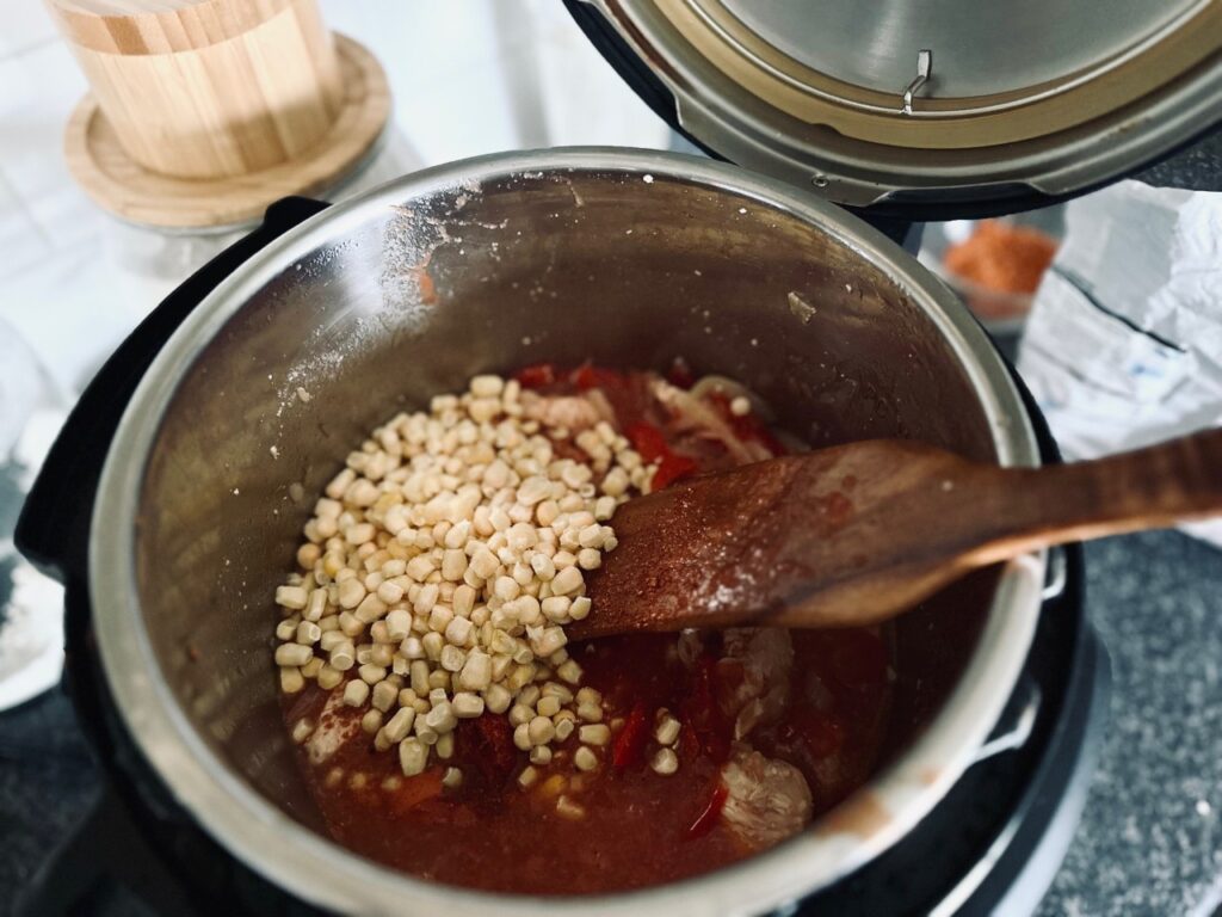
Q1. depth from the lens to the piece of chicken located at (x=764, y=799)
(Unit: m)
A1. approximately 0.436 m

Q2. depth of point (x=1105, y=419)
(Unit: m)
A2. approximately 0.637 m

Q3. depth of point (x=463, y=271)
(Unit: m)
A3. approximately 0.505 m

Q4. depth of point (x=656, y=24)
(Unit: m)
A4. approximately 0.481 m

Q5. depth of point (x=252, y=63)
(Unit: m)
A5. approximately 0.481 m

